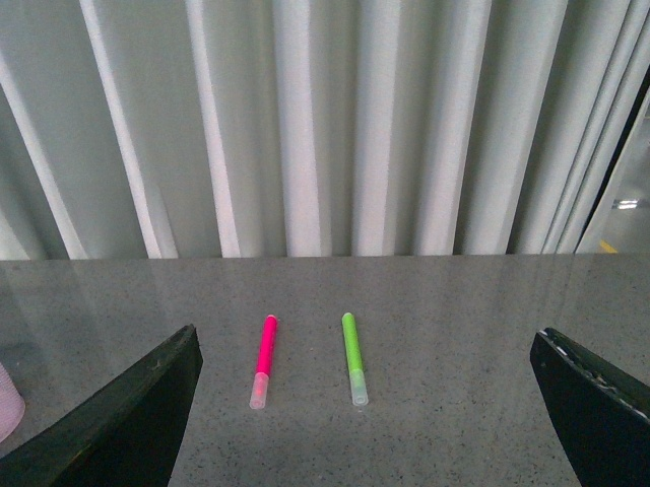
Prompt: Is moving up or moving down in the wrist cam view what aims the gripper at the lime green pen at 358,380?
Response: down

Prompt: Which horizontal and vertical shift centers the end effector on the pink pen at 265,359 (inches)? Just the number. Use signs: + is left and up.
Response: +3.0, -10.4

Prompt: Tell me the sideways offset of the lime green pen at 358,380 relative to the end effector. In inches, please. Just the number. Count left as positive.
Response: -1.0

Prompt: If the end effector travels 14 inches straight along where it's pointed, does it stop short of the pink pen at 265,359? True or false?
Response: false

